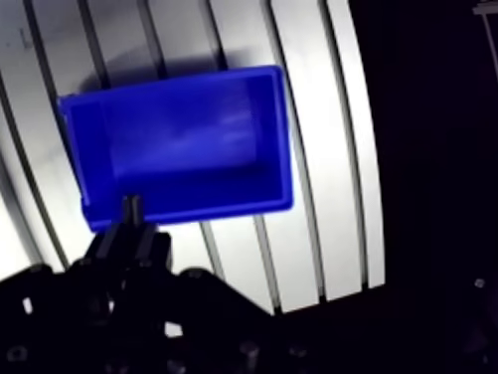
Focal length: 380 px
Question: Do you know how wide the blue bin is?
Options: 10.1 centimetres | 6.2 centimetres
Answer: 10.1 centimetres

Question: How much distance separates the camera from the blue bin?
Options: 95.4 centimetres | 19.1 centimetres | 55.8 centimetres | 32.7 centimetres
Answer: 32.7 centimetres

